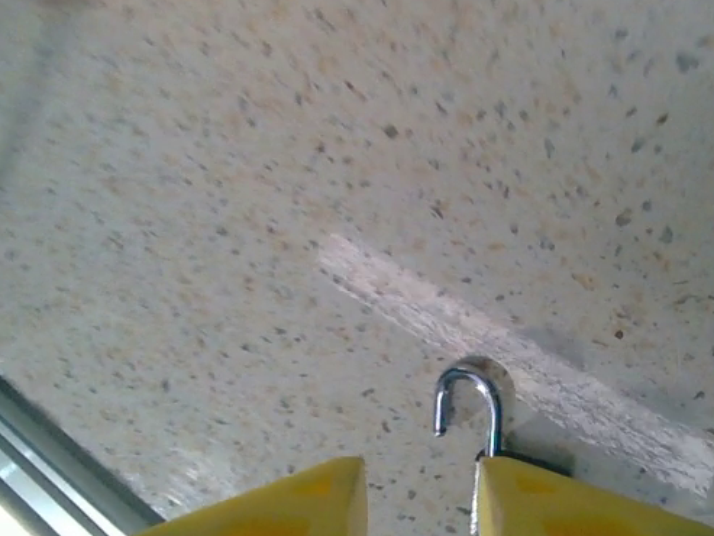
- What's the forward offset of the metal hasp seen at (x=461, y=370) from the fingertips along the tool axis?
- about 5.8 cm
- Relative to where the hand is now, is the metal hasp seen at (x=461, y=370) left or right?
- right
